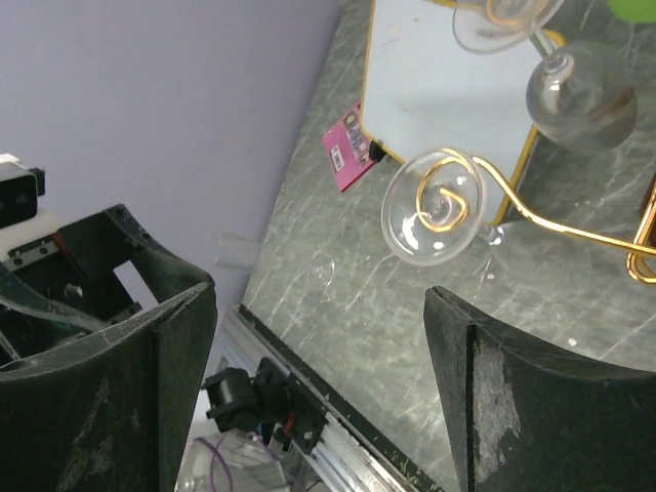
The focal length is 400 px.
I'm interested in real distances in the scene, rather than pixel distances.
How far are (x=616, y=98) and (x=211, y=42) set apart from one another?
67.6 cm

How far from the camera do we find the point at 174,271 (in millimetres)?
330

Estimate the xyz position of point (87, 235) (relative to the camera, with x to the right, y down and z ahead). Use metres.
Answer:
(-0.208, -0.007, 0.334)

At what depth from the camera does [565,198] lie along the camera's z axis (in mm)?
440

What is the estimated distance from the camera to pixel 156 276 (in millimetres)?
339

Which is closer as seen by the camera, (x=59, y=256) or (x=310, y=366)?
(x=59, y=256)

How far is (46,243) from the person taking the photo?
1.035ft

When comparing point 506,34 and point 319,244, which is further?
point 319,244

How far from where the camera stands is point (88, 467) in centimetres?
7.0

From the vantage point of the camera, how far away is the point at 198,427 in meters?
0.585

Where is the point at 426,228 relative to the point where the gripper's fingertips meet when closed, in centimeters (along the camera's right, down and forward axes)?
(5.6, -2.6, 8.6)

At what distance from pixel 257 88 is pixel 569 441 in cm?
84.3

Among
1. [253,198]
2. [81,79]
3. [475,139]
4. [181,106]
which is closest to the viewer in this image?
[475,139]

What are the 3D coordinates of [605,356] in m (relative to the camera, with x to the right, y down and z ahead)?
(0.259, 0.109, 0.383)

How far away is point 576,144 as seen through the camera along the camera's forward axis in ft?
1.017

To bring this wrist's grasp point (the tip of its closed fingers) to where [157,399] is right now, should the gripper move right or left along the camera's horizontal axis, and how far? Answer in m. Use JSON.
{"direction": "left", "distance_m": 0.038}

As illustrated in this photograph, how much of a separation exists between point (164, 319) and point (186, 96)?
729mm

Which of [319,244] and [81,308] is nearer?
[81,308]

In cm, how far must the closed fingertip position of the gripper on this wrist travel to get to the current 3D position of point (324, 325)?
54.4

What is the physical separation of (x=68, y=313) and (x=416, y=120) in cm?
44.3

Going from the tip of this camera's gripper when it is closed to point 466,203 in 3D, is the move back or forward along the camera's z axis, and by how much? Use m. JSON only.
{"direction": "forward", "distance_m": 0.067}

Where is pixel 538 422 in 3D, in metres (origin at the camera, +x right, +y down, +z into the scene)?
(0.035, 0.031, 0.069)

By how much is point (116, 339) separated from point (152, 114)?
0.722 m

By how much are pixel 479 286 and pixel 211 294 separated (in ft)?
1.370

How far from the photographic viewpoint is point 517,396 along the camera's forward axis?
7.7 cm

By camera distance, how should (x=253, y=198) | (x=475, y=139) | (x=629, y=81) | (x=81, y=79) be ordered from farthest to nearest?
1. (x=253, y=198)
2. (x=81, y=79)
3. (x=475, y=139)
4. (x=629, y=81)

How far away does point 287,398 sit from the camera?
682mm
